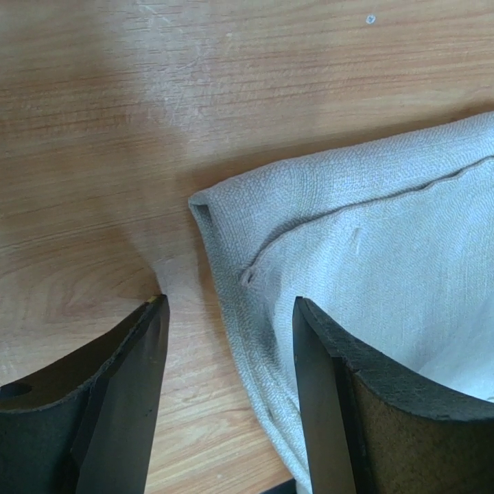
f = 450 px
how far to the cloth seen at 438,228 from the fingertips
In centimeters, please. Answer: 10.5 cm.
